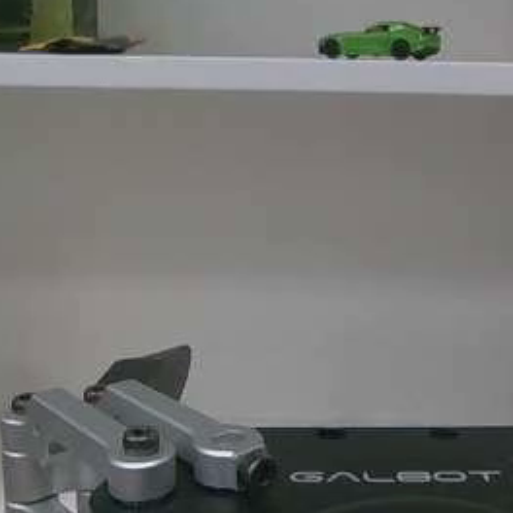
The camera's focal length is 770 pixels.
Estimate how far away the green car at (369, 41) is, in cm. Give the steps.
True span ~ 8.0 cm
Opposite edges: (319, 41), (440, 41)
Span in pixels = 440 - 319 = 121 px
Distance = focal length * true span / span in pixels = 770 * 8.0 / 121 = 50.9 cm
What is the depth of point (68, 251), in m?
0.712
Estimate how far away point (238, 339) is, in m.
0.724
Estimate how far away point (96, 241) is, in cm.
70.9
